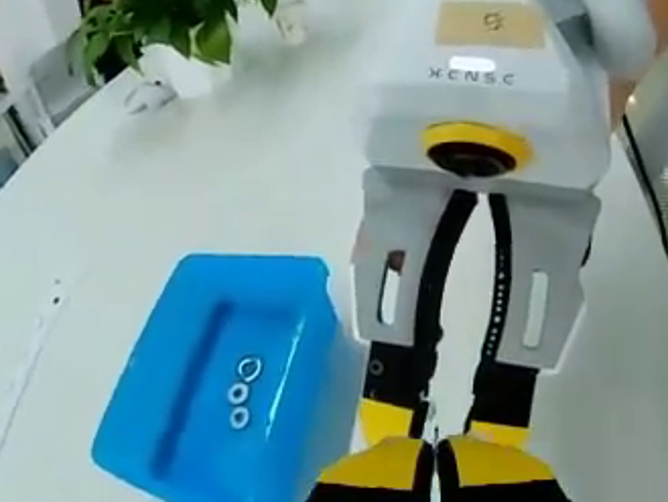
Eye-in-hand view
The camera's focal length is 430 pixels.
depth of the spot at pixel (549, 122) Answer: 8.2 centimeters
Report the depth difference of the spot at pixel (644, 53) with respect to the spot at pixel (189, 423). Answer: -18.8 centimeters
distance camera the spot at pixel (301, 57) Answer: 70.5 centimeters
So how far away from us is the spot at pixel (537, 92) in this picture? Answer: 7.8 centimeters
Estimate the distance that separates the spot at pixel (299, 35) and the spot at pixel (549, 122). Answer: 80.4 centimeters
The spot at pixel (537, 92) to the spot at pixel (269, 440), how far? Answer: 19.4 centimeters
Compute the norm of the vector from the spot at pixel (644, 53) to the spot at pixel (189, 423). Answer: 31.0 centimeters
